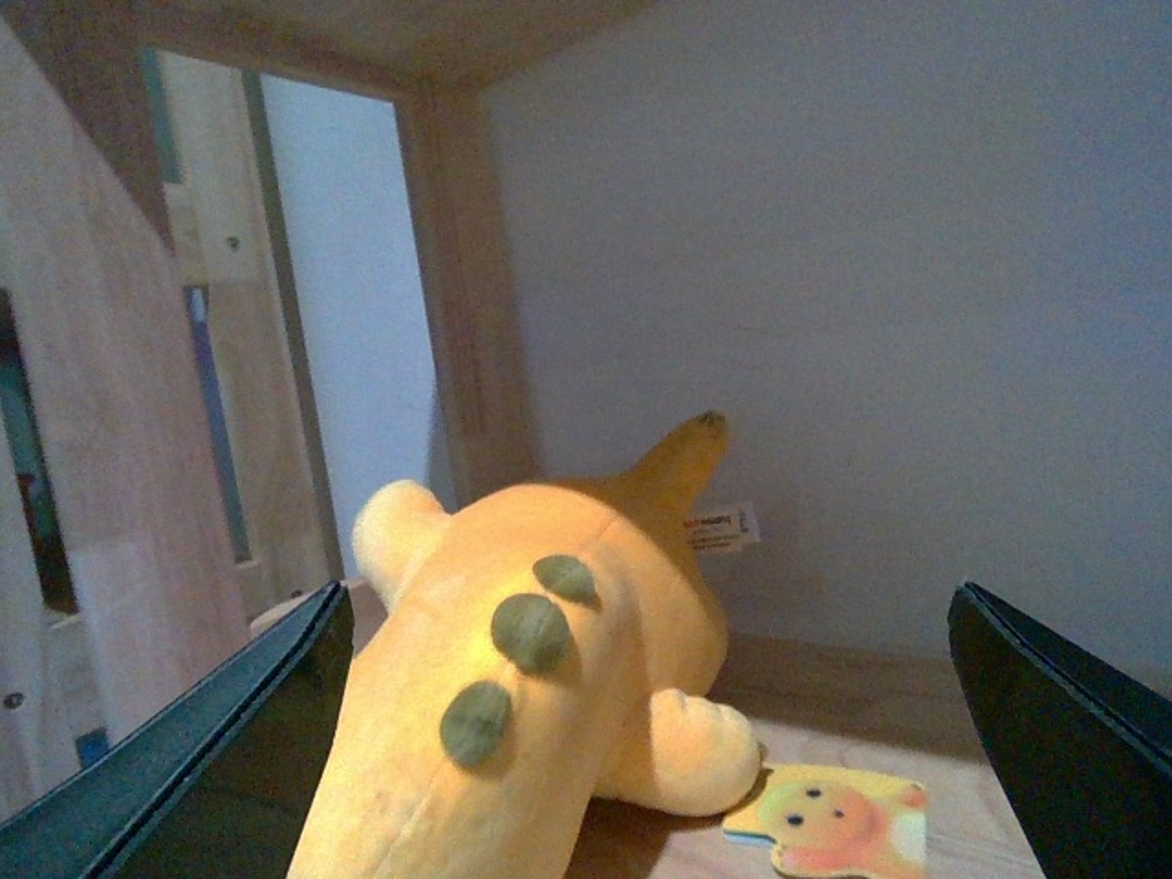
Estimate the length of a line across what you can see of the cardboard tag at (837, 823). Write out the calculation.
True span ≈ 7.5 cm
Endpoints: (726, 816), (925, 830)
Apparent span = √((925 − 726)² + (830 − 816)²) = 199 px
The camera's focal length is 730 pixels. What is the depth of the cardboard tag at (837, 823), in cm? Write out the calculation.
Depth = focal length × true span ÷ apparent span = 730 × 7.5 ÷ 199 = 27.5 cm
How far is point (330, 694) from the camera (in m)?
0.093
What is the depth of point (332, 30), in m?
0.432
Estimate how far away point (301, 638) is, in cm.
8.6
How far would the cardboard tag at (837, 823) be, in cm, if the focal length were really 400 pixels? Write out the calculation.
Depth = focal length × true span ÷ apparent span = 400 × 7.5 ÷ 199 = 15.1 cm
